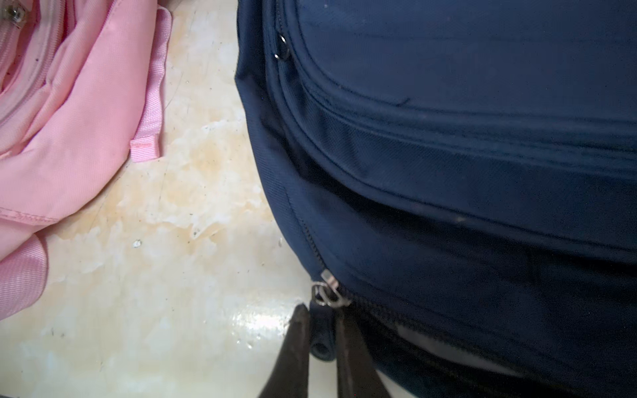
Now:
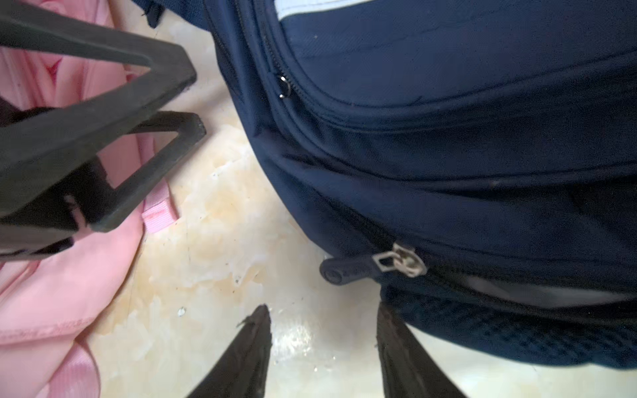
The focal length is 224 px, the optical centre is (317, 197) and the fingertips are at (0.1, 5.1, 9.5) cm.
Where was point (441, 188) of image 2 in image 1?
[404, 208]
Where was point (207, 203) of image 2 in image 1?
[192, 152]
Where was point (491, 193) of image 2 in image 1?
[451, 229]
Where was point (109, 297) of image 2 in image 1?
[77, 206]
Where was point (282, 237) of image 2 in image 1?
[248, 207]
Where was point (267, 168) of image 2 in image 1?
[250, 136]
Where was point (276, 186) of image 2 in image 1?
[256, 157]
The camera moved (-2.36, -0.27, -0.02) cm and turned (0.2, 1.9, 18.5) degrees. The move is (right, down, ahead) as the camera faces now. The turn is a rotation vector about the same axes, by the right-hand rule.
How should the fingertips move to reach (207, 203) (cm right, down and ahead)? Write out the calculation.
Same point in image 1: (192, 152)
Lens distortion: small
With the camera's turn undone = (192, 152) rotated by (-0.2, -1.9, -18.5) degrees = (174, 196)
Shift in x = 174 - 207 = -33 px
Pixels from centre = 174 - 317 = -143 px
Depth = (focal length · move right - pixels from centre · move ahead) / shift = (224 · (-2.36) - (-143) · (-0.02)) / (-33) = (-528.64 - 2.86) / (-33) = -531.5 / (-33) = 16.1 cm
Right of the camera = (x - centre x) · depth / focal length = (207 - 317) · 16.1 / 224 = -7.9 cm
Down from the camera = (y - centre y) · depth / focal length = (203 - 197) · 16.1 / 224 = 0.4 cm
From the fingertips = (right, down, depth) - fingertips = (-7.9, 0.4, 16.1) - (0.1, 5.1, 9.5) = (-8.0, -4.7, 6.6) cm
Between the fingers? no
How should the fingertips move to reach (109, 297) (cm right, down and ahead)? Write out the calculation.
Same point in image 1: (77, 206)
Lens distortion: small
With the camera's turn undone = (77, 206) rotated by (-0.2, -1.9, -18.5) degrees = (77, 287)
Shift in x = 77 - 109 = -32 px
Pixels from centre = 77 - 317 = -240 px
Depth = (focal length · move right - pixels from centre · move ahead) / shift = (224 · (-2.36) - (-240) · (-0.02)) / (-32) = (-528.64 - 4.8) / (-32) = -533.44 / (-32) = 16.7 cm
Right of the camera ≈ -15.6 cm
Down from the camera ≈ 7.0 cm
From the fingertips = (right, down, depth) - fingertips = (-15.6, 7.0, 16.7) - (0.1, 5.1, 9.5) = (-15.7, 1.9, 7.2) cm
Between the fingers? no
